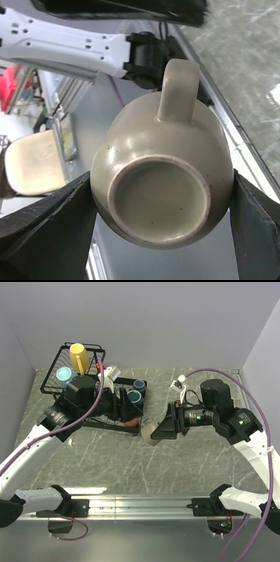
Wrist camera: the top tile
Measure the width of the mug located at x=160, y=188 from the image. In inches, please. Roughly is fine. 2 inches.
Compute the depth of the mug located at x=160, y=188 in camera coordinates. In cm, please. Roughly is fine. 11 centimeters.
